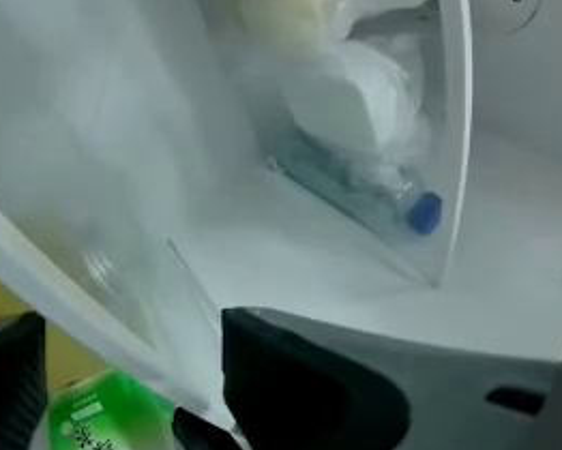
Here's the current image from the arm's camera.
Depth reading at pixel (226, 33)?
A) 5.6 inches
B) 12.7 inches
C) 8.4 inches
B)
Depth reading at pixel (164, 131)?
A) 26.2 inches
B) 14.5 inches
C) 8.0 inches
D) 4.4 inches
B)
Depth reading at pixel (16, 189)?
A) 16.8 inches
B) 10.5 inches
B)
